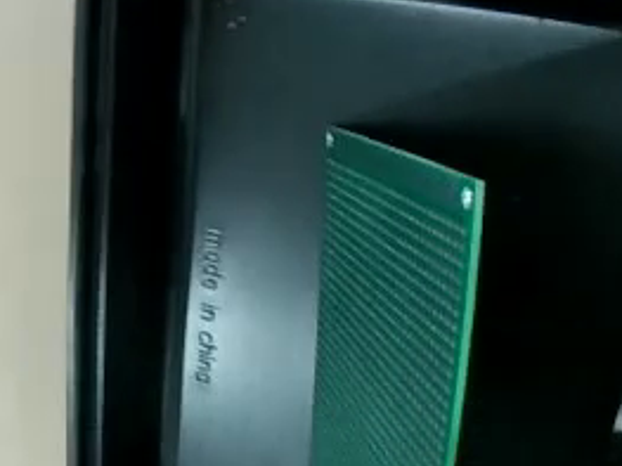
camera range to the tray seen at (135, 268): 20.8 centimetres
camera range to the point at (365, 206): 17.0 centimetres
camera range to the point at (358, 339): 17.4 centimetres
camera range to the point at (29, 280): 25.3 centimetres
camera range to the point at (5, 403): 27.1 centimetres
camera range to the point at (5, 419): 27.2 centimetres
